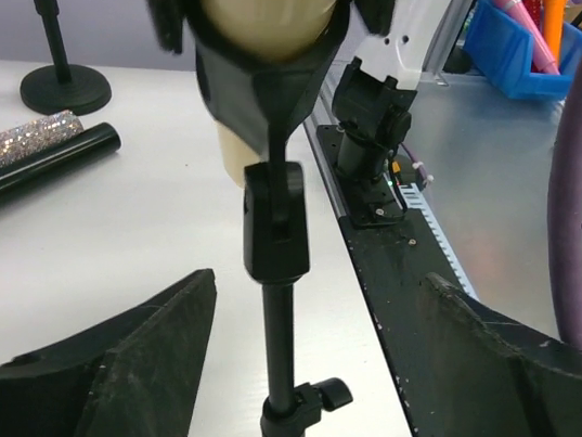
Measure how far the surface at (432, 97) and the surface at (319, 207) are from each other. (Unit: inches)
15.2 in.
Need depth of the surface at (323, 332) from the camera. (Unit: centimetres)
40.5 cm.
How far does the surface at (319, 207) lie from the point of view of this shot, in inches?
20.6 in.
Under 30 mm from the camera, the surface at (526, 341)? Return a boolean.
False
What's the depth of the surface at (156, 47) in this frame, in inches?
27.8 in.
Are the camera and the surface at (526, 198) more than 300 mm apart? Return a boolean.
True
